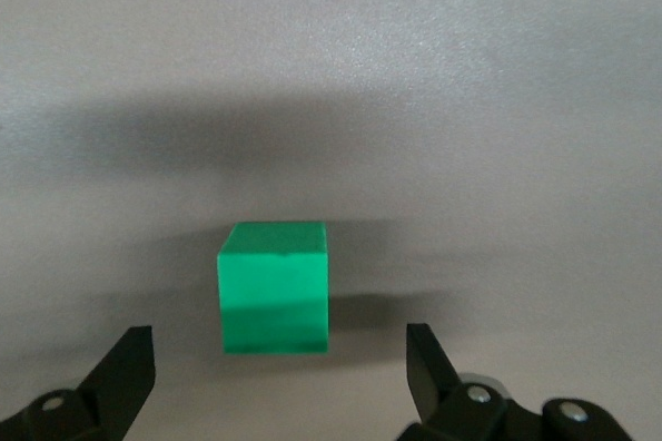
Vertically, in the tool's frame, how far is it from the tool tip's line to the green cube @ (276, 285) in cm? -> up: 2.7 centimetres
